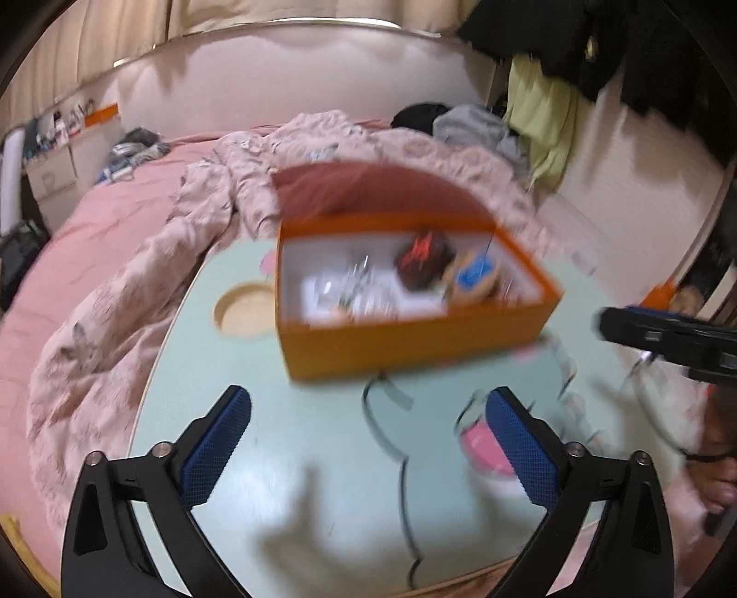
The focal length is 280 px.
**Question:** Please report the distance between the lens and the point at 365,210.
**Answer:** about 13.5 inches

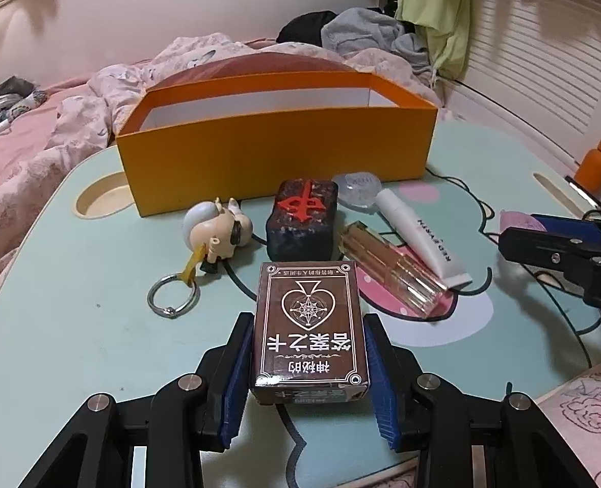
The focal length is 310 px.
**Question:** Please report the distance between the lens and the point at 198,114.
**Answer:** about 11.2 inches

